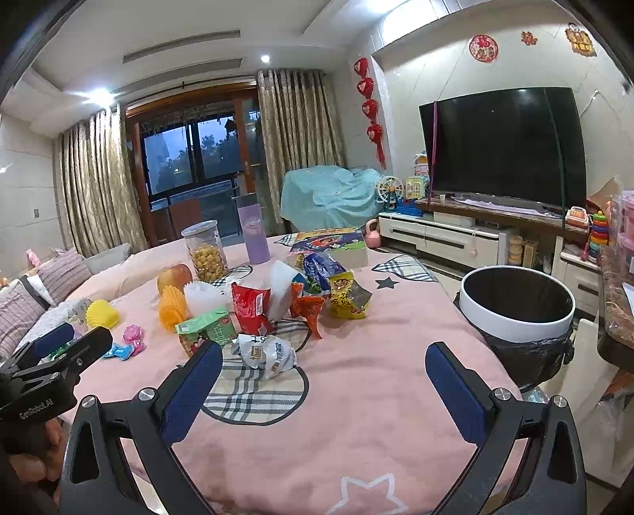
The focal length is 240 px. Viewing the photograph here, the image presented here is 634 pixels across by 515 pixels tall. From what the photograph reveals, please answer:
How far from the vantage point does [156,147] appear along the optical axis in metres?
2.83

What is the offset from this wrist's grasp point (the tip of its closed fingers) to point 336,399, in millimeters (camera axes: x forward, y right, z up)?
(89, 13, -91)

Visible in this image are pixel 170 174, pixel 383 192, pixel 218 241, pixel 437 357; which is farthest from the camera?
pixel 170 174

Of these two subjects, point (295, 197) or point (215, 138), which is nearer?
point (295, 197)

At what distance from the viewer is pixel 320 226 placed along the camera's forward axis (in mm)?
2085

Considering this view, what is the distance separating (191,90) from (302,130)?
1442 mm

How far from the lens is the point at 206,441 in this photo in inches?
6.76

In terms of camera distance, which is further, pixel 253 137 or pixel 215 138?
pixel 215 138

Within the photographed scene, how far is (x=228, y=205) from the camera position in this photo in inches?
148.17

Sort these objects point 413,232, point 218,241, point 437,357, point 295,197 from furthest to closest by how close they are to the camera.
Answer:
point 295,197 > point 413,232 > point 218,241 > point 437,357

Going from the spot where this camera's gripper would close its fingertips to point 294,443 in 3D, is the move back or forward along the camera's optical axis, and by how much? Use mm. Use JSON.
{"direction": "forward", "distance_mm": 44}

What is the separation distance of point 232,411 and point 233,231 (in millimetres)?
4013

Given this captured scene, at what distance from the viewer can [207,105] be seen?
2.48 meters

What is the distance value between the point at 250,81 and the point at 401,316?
3078mm

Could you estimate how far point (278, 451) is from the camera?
0.17 metres

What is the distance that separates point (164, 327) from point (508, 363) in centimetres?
50.9

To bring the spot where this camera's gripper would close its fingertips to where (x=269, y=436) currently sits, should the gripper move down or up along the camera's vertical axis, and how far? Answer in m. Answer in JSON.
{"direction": "down", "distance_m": 0.113}

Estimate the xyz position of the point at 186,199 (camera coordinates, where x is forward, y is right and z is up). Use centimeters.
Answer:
(337.7, -220.8, 117.0)

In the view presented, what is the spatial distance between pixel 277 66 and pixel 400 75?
143.8cm

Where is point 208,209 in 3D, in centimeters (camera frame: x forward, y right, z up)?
(359.0, -187.0, 101.5)

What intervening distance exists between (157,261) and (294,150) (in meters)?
1.94

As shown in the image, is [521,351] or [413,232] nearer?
[521,351]

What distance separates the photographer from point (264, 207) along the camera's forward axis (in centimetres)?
277.7

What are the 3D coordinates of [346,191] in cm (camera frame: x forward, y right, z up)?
(212.0, 21.3, 72.3)

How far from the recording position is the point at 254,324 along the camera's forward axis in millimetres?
315

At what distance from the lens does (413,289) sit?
399 millimetres

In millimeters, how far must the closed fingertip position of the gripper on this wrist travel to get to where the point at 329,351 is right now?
172
